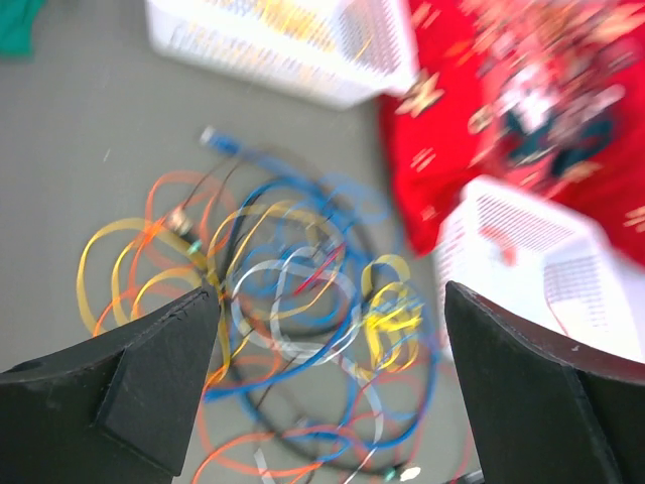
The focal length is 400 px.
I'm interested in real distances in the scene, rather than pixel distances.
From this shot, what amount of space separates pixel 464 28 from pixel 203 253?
49.0 centimetres

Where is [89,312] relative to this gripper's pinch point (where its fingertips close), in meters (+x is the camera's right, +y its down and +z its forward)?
(-0.204, 0.040, 0.183)

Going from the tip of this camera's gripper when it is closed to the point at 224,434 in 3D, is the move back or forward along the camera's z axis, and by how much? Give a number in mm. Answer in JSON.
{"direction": "forward", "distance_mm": 211}

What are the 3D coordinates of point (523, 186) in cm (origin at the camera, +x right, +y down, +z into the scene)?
(34.1, -9.9, 68.2)

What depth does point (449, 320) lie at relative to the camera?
14.1cm

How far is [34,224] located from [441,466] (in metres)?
0.510

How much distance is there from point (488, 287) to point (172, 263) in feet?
1.573

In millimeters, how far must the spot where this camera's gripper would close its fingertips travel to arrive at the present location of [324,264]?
329

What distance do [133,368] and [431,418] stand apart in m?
0.486

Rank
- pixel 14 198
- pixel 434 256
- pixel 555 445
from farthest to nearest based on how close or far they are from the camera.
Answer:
1. pixel 434 256
2. pixel 14 198
3. pixel 555 445

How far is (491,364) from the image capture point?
0.342 ft

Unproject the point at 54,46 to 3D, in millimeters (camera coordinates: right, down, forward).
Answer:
(-270, -194, 386)

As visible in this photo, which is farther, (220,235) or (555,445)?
(220,235)

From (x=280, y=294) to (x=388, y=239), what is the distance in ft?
0.631

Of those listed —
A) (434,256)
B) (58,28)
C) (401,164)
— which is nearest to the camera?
(58,28)

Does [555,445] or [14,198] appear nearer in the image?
[555,445]

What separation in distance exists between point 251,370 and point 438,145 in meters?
0.389

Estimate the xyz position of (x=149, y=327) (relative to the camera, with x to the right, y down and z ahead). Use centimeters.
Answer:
(-4.6, 2.2, 10.1)

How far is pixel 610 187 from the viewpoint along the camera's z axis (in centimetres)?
63.9

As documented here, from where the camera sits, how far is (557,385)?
0.242 ft

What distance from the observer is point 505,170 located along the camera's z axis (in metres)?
0.641

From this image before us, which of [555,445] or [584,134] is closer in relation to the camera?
[555,445]

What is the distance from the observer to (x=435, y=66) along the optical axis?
0.561 meters

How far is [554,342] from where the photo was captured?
8.9 centimetres

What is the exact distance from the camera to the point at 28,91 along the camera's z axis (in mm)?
361

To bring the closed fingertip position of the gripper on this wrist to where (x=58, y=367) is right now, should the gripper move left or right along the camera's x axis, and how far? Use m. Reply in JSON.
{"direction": "left", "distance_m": 0.051}

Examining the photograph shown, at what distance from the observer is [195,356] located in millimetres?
124
